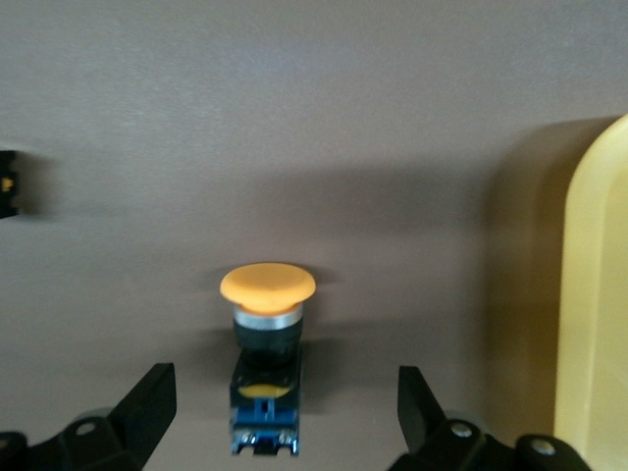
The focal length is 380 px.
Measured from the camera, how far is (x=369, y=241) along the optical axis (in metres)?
0.174

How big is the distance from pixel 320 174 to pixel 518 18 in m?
0.102

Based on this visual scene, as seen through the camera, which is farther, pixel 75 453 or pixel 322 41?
pixel 322 41

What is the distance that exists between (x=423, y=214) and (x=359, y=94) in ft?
0.194

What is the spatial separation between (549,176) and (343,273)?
100 mm

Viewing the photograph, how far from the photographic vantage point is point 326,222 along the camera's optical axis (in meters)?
0.172

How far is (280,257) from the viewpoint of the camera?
0.175 meters

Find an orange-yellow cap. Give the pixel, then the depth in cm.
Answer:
[268,287], 15.4 cm

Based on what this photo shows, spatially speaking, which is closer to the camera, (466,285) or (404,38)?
(404,38)

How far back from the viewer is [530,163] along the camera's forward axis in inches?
6.44

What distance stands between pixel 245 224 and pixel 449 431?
4.47 inches

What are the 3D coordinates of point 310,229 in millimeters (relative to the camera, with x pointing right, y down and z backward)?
(-3, -4, -173)

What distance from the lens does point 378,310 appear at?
0.181 metres

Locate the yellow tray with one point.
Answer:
(599,294)

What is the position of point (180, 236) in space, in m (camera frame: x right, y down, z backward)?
(-0.062, 0.000, -0.174)

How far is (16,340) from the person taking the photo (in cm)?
18.6

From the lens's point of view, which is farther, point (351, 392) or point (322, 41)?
point (351, 392)

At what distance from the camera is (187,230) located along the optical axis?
17.3 centimetres

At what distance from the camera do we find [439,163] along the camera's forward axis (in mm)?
165
